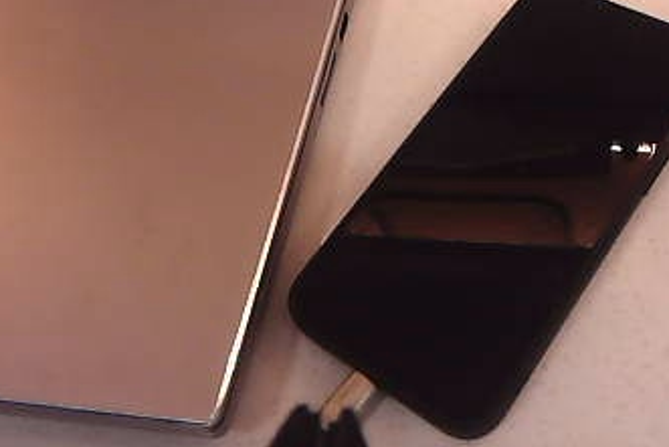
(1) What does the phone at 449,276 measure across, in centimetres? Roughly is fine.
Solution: 8cm
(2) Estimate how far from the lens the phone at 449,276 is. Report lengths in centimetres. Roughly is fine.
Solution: 29cm
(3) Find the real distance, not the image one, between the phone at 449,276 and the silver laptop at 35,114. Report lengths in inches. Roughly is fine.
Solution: 7in
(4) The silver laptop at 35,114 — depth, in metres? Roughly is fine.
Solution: 0.35m
